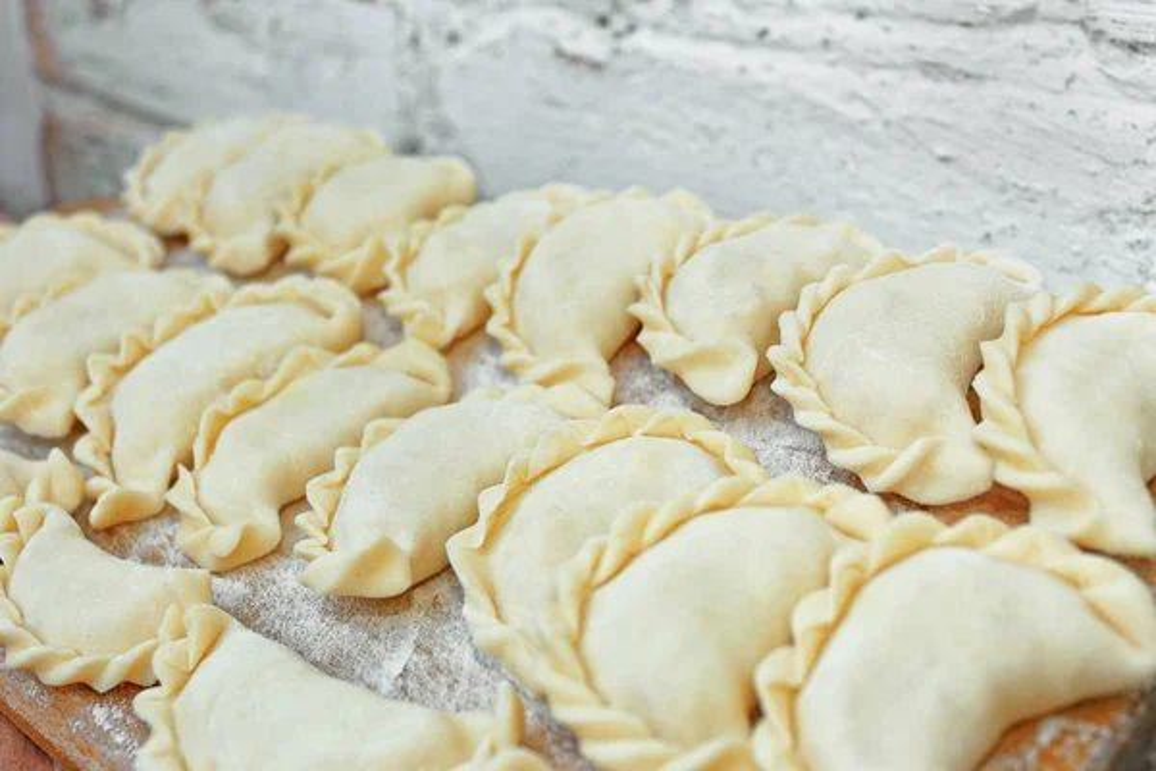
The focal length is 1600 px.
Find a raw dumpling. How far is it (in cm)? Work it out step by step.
Pixel: (575, 513)
Endpoints: (467, 606), (702, 417)
Span in pixels = √((702 - 467)² + (606 - 417)²) = 302 px
Real span ≈ 7.5 cm
Depth = focal length · real span / span in pixels = 1600 · 7.5 / 302 = 39.7 cm
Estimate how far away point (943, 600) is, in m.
0.349
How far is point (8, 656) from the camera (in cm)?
41.5
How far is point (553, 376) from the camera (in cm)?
46.3
